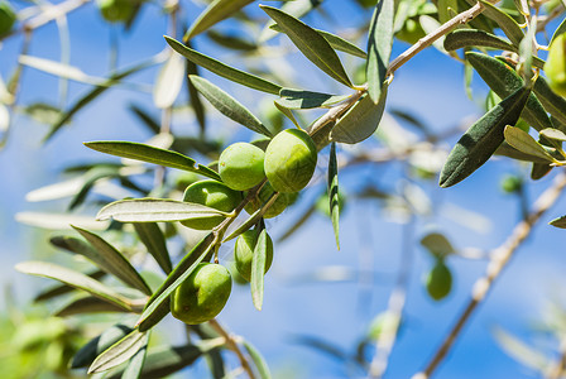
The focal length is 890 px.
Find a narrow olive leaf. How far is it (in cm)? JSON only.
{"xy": [152, 156], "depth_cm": 31.6}
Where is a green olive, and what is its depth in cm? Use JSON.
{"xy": [289, 161], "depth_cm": 29.1}
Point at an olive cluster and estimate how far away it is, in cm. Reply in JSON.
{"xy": [226, 197], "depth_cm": 31.7}
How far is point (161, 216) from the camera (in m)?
0.302
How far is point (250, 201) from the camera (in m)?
0.317
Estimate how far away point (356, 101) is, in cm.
30.7
